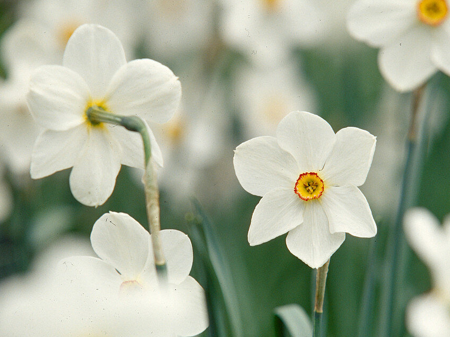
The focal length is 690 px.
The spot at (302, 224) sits 0.25 m from the camera.
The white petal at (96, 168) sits 0.25 m from the camera.
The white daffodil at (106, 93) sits 0.25 m from the camera.
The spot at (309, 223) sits 0.25 m from the camera.
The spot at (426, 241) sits 0.29 m from the camera.
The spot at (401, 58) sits 0.32 m from the camera.
